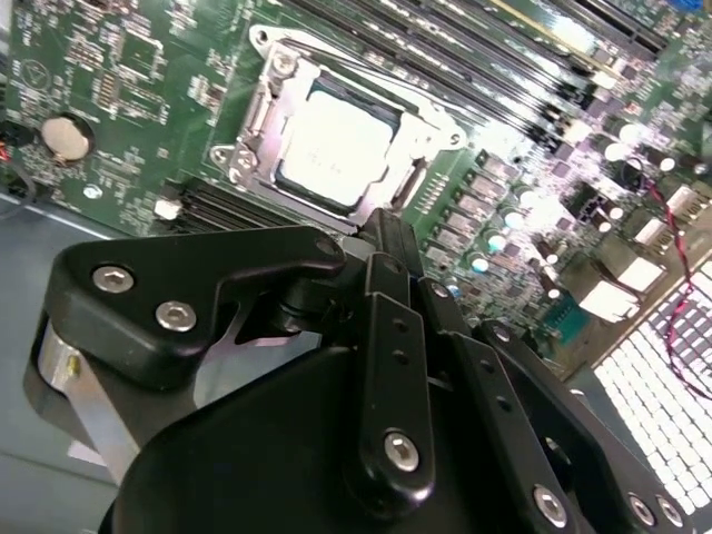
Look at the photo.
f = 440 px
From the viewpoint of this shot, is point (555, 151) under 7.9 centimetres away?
no
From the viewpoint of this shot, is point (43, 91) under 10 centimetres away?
no
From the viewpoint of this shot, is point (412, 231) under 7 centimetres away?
no
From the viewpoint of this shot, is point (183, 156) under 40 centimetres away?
yes
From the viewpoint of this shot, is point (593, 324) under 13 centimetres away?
no
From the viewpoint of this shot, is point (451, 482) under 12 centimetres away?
yes
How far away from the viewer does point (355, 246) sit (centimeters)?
13.6 centimetres
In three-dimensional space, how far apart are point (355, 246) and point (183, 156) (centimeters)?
12.1 centimetres
